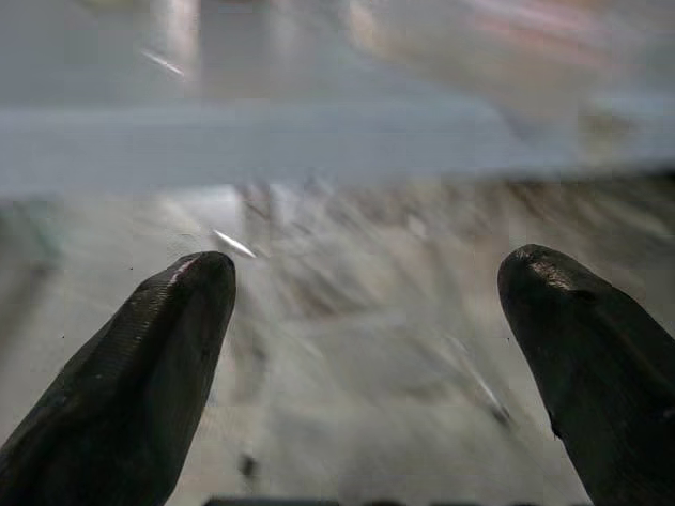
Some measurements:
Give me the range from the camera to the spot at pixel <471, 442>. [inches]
Approximately 33.6 in.
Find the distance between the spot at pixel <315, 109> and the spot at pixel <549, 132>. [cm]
Approximately 12.1 cm.
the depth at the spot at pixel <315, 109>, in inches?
Approximately 8.1 in.
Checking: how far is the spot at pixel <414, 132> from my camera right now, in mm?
Approximately 211 mm.
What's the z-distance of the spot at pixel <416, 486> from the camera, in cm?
Approximately 80.5 cm.
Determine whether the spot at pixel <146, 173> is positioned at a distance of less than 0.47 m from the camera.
Yes.
